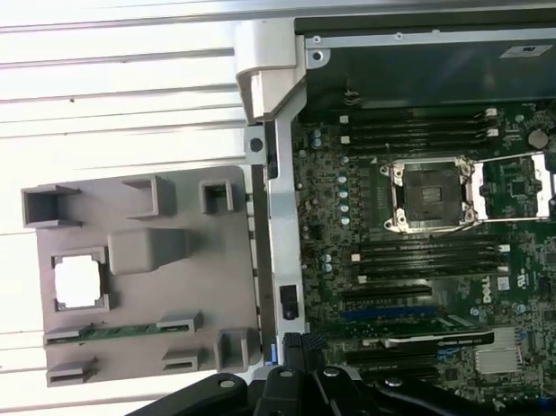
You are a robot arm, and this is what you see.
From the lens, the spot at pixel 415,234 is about 14.1 in away.
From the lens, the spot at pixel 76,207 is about 14.4 in away.
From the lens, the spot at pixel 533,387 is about 13.9 in away.
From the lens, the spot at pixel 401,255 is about 14.1 in away.
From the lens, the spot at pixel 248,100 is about 9.9 in away.
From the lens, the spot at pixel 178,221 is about 14.5 in away.
